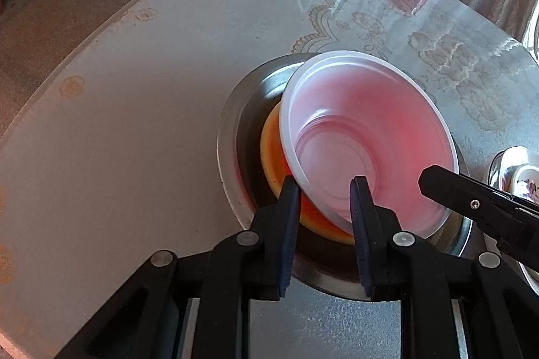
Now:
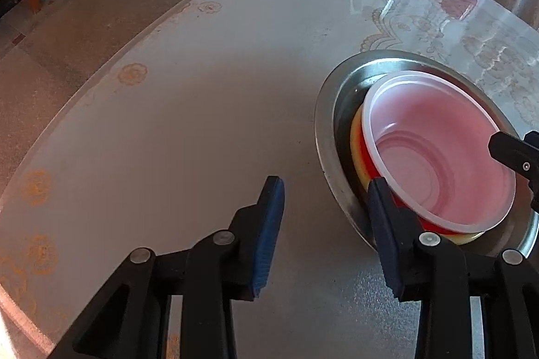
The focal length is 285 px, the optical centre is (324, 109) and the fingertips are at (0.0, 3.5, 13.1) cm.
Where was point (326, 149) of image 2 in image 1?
[227, 159]
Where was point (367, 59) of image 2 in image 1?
[292, 60]
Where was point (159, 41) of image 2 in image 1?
[96, 52]
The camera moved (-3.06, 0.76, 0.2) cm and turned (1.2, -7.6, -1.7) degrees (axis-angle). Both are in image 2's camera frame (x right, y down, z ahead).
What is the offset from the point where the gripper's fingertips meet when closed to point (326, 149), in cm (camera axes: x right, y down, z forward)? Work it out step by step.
Match in image 1: (227, 159)
Lens distortion: too large to triangulate
Depth by eye ≈ 13.5 cm
Right of the camera = (x − centre x) × depth / focal length = (326 − 324) × 13.5 / 285 = 0.1 cm
Down from the camera = (y − centre y) × depth / focal length = (149 − 109) × 13.5 / 285 = 1.9 cm
Offset = (right, down, depth) − fingertips = (0.1, 1.9, 13.5) − (0.0, 3.5, 13.1) = (0.1, -1.6, 0.4) cm
Between the fingers? maybe
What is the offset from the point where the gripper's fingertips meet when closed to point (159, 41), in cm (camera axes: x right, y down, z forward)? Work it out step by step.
Match in image 1: (96, 52)
Lens distortion: too large to triangulate
Depth by eye ≈ 22.1 cm
Right of the camera ≈ -15.0 cm
Down from the camera ≈ -6.2 cm
Offset = (right, down, depth) − fingertips = (-15.0, -6.2, 22.1) − (0.0, 3.5, 13.1) = (-15.0, -9.7, 9.0) cm
Between the fingers? no
